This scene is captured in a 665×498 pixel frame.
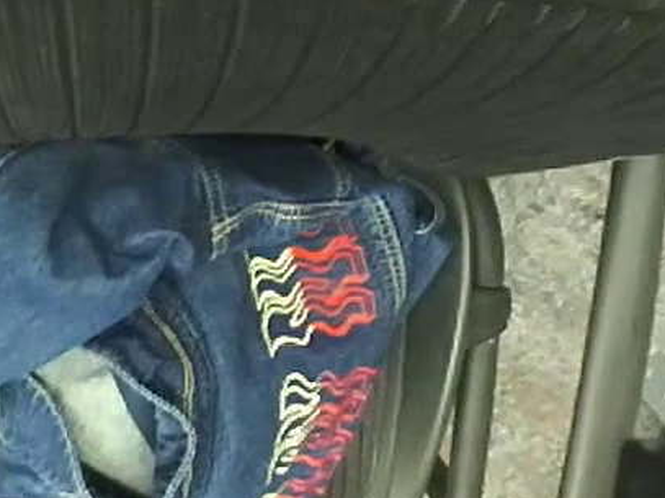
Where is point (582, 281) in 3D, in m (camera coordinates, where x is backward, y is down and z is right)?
(-1.414, 0.038, 0.264)

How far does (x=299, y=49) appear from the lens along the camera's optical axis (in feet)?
0.972

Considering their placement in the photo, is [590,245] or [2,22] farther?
[590,245]

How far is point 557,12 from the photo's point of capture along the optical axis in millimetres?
287

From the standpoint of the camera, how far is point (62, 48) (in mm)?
269

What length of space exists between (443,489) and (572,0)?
0.674 meters

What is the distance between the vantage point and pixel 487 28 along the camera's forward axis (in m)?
0.298

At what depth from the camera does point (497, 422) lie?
58.12 inches

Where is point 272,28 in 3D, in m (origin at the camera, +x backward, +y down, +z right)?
(-0.281, -0.050, -0.014)

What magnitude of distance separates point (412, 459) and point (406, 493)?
0.098 ft

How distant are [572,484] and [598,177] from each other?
717 millimetres

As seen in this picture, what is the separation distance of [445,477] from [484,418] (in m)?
0.061

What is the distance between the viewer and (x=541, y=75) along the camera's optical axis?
33.2cm

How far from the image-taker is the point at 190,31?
0.275 meters

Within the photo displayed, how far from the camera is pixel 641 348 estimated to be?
25.64 inches
